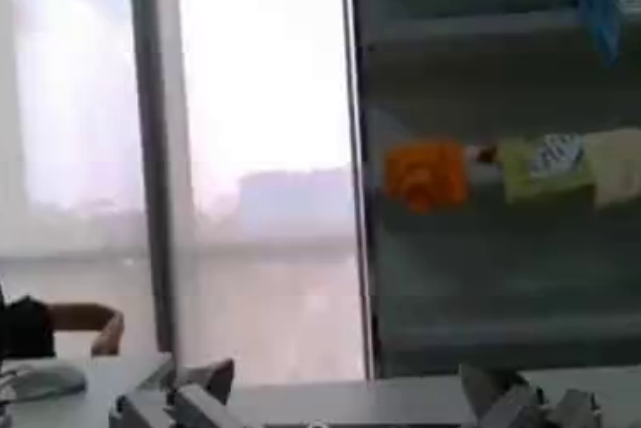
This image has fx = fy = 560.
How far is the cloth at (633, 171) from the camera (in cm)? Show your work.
Actual size ≈ 15.5 cm
Edges: (624, 129), (639, 197)
Size in pixels = sqrt((639 - 624)^2 + (197 - 129)^2) = 70 px
Depth = focal length * actual size / size in pixels = 560 * 15.5 / 70 = 124.0 cm
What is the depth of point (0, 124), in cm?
197.4
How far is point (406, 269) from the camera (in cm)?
164.2
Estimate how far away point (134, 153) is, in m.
1.942
